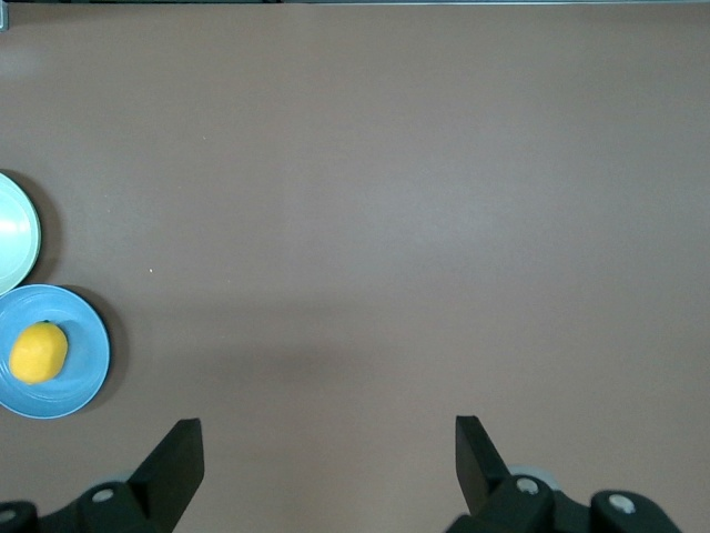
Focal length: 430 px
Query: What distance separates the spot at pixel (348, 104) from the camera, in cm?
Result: Approximately 61.2cm
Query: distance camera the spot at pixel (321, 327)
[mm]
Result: Approximately 629mm
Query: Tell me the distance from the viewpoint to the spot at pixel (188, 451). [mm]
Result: Approximately 136mm
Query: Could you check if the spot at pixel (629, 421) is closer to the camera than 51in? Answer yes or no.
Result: Yes
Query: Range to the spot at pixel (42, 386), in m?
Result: Approximately 0.638m
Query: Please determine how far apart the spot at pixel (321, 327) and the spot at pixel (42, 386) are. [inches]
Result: Approximately 16.9in
